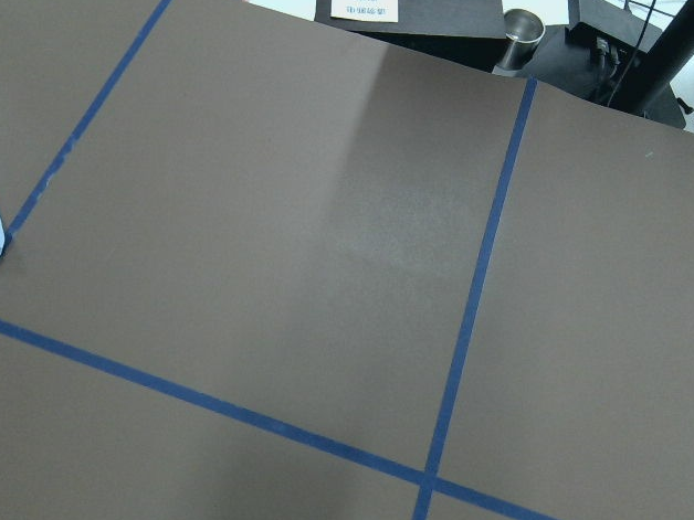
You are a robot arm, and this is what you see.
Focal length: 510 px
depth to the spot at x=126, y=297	43.2 cm.
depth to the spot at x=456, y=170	49.5 cm.
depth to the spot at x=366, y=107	51.7 cm.
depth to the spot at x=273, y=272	44.7 cm.
